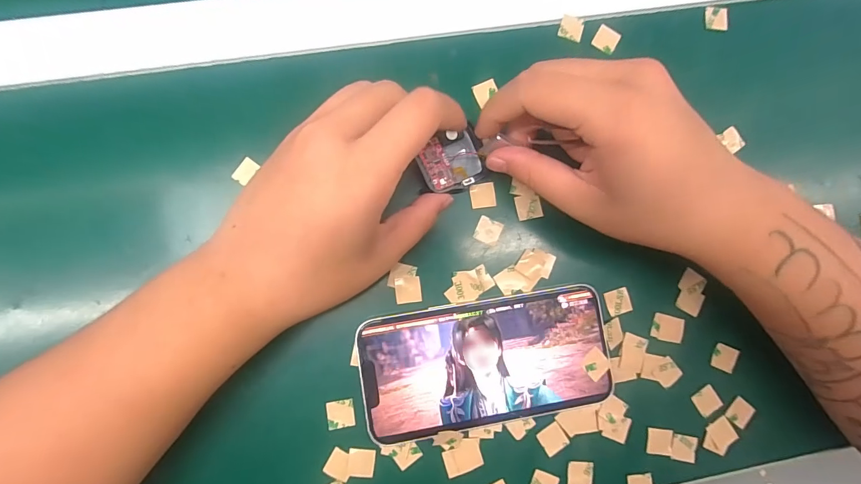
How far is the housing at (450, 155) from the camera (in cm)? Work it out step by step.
Edge pixels: (420, 170), (480, 143)
Real size parallel to the image plane: about 4.0 cm
Size in pixels = sqrt((480 - 420)^2 + (170 - 143)^2) = 66 px
Focal length: about 400 px
Distance from the camera = focal length * real size / size in pixels = 400 * 4.0 / 66 = 24.2 cm
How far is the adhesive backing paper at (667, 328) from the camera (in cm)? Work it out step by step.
Edge pixels: (652, 324), (683, 332)
Real size parallel to the image plane: about 2.0 cm
Size in pixels = sqrt((683 - 652)^2 + (332 - 324)^2) = 32 px
Distance from the camera = focal length * real size / size in pixels = 400 * 2.0 / 32 = 25.0 cm
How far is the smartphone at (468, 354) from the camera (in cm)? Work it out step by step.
Edge pixels: (361, 386), (604, 339)
Real size parallel to the image plane: about 14.5 cm
Size in pixels = sqrt((604 - 361)^2 + (386 - 339)^2) = 248 px
Distance from the camera = focal length * real size / size in pixels = 400 * 14.5 / 248 = 23.4 cm
